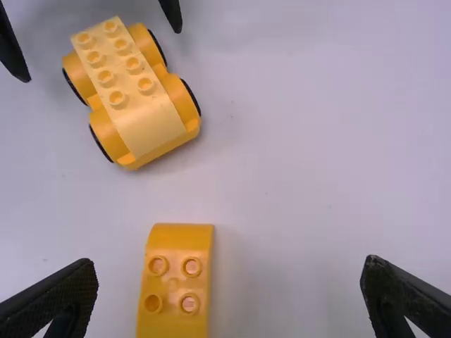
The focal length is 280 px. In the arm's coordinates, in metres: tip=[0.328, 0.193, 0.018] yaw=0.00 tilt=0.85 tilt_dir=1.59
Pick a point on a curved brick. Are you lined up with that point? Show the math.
Curved brick: at (177, 282)
Going straight down, the gripper lands at: (231, 278)
Offset right in the image ≈ -0.024 m
Offset up in the image ≈ -0.003 m
Image right, in the arm's axes = (cos(yaw), sin(yaw)) = (cos(0.00), sin(0.00)) = (1.000, 0.000)
Image up, in the arm's axes = (-sin(yaw), cos(yaw)) = (0.000, 1.000)
Move = offset right × image right + offset up × image up = -0.024 × (1.000, 0.000) + (-0.003) × (0.000, 1.000) = (-0.024, -0.003) m
Target = tip + move = (0.328, 0.193) + (-0.024, -0.003) = (0.304, 0.190) m
Length of the move = √((-0.024)² + (-0.003)²) = 0.024 m
Lined up (within 0.02 m)? 0.024 ≥ 0.02, so no
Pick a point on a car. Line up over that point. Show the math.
Car: at (130, 95)
Going straight down, the gripper lands at: (231, 278)
Offset right in the image ≈ -0.052 m
Offset up in the image ≈ 0.088 m
Image right, in the arm's axes = (cos(yaw), sin(yaw)) = (cos(0.00), sin(0.00)) = (1.000, 0.000)
Image up, in the arm's axes = (-sin(yaw), cos(yaw)) = (0.000, 1.000)
Move = offset right × image right + offset up × image up = -0.052 × (1.000, 0.000) + 0.088 × (0.000, 1.000) = (-0.052, 0.088) m
Target = tip + move = (0.328, 0.193) + (-0.052, 0.088) = (0.276, 0.281) m
Length of the move = √((-0.052)² + 0.088²) = 0.102 m
Lined up to begin with (within 0.02 m)? 0.102 ≥ 0.02, so no
